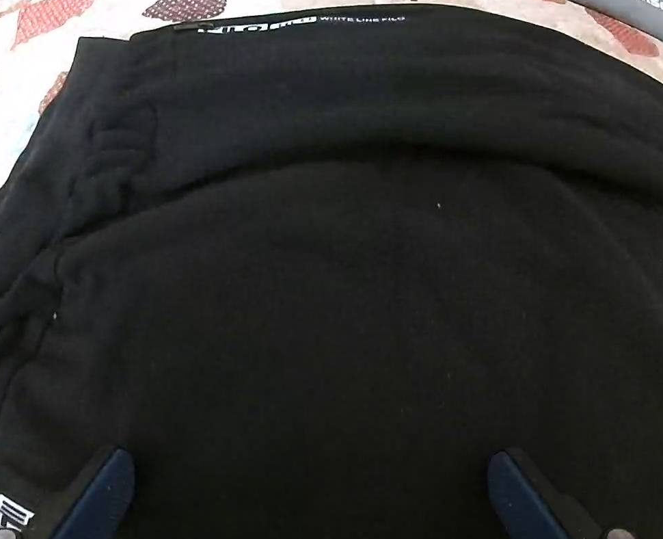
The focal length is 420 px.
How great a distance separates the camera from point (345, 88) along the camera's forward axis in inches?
6.81

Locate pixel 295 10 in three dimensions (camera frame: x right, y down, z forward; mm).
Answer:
(-22, -181, 252)

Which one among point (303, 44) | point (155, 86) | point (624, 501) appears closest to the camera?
point (624, 501)

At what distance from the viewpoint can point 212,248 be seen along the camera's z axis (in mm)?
129

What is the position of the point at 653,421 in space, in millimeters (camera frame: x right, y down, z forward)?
(110, 46, 104)

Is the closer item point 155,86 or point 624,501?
point 624,501

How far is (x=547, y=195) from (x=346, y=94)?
91 mm

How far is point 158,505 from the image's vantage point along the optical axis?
94 mm

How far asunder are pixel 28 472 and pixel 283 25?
0.856ft

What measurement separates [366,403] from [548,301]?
6.8 cm

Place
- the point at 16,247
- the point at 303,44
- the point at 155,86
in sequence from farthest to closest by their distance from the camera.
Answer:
the point at 303,44 → the point at 155,86 → the point at 16,247

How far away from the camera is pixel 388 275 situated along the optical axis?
0.415 ft

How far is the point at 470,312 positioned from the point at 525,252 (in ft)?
0.105

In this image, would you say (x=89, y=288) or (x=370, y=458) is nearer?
(x=370, y=458)

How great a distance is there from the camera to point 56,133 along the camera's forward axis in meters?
0.165

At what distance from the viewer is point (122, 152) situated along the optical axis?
0.155 m

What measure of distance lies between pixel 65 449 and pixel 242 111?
0.142 m

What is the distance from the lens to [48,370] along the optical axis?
10.9 cm

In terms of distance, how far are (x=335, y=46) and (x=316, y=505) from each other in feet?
0.690

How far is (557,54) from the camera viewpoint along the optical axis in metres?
0.209

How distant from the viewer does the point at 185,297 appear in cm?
12.2

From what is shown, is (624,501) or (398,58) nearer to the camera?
(624,501)

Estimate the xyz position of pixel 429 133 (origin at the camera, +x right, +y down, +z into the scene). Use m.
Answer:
(0.038, -0.053, 0.154)
